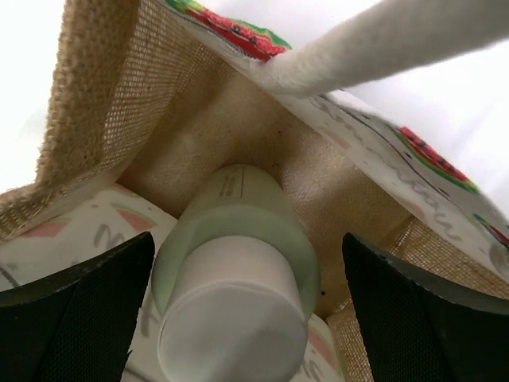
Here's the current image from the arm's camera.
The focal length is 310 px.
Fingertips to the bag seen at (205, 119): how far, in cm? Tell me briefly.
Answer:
Measured from the fingertips, the bag seen at (205, 119) is 11.3 centimetres away.
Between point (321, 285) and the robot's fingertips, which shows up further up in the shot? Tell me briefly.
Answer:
In the shot, the robot's fingertips appear further up.
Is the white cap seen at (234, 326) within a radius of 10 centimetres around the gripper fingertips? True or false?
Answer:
true
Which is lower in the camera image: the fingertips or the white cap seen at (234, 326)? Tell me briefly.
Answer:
The white cap seen at (234, 326) is lower in the camera image.
